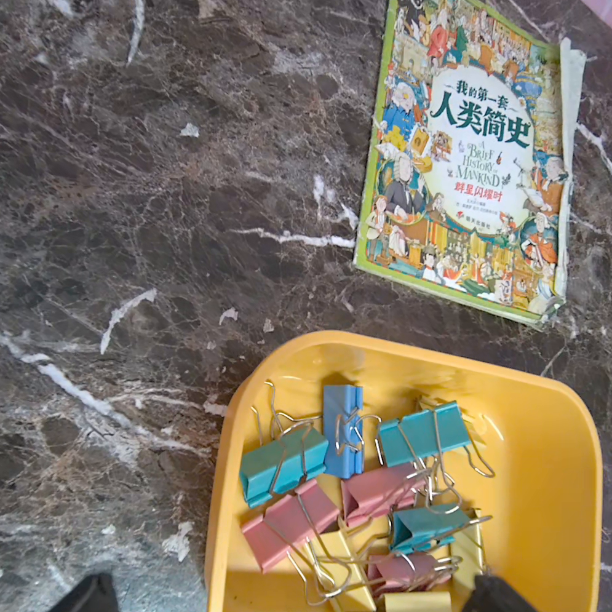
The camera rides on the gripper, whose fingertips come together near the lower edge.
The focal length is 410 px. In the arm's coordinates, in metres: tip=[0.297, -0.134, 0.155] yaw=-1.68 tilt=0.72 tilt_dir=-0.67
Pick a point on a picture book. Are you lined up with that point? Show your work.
Picture book: pixel (463, 222)
Spot straight below the gripper: (208, 520)
Gap right in the image ~ 0.196 m
Gap up in the image ~ 0.172 m
Image right, in the arm's axes = (cos(yaw), sin(yaw)) = (cos(-1.68), sin(-1.68)) = (-0.109, -0.994)
Image up, in the arm's axes = (-sin(yaw), cos(yaw)) = (0.994, -0.109)
Move = gap right * image right + gap up * image up = 0.196 * (-0.109, -0.994) + 0.172 * (0.994, -0.109) = (0.150, -0.214) m
Goal = tip + move = (0.297, -0.134) + (0.150, -0.214) = (0.447, -0.348) m
Distance to move = sqrt(0.150**2 + (-0.214)**2) = 0.261 m
Lined up (within 0.02 m)? 0.261 >= 0.02, so no
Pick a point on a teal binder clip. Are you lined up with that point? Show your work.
Teal binder clip: pixel (422, 435)
Spot straight below the gripper: (208, 520)
Gap right in the image ~ 0.141 m
Gap up in the image ~ 0.028 m
Image right, in the arm's axes = (cos(yaw), sin(yaw)) = (cos(-1.68), sin(-1.68)) = (-0.109, -0.994)
Image up, in the arm's axes = (-sin(yaw), cos(yaw)) = (0.994, -0.109)
Move = gap right * image right + gap up * image up = 0.141 * (-0.109, -0.994) + 0.028 * (0.994, -0.109) = (0.012, -0.143) m
Goal = tip + move = (0.297, -0.134) + (0.012, -0.143) = (0.309, -0.277) m
Distance to move = sqrt(0.012**2 + (-0.143)**2) = 0.144 m
Lined up (within 0.02 m)? 0.144 >= 0.02, so no
